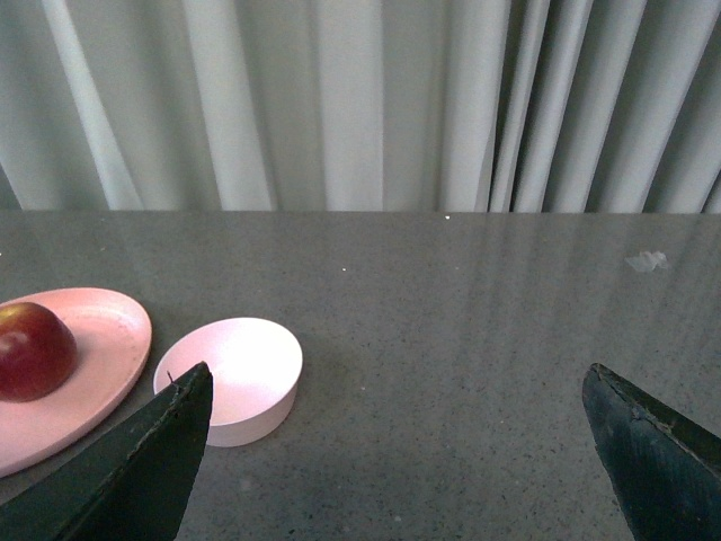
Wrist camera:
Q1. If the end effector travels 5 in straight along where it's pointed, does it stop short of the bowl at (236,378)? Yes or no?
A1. yes

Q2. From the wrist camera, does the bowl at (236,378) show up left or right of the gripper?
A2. left

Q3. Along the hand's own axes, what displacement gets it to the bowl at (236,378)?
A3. left by 4.9 in / down by 8.7 in / forward by 9.3 in

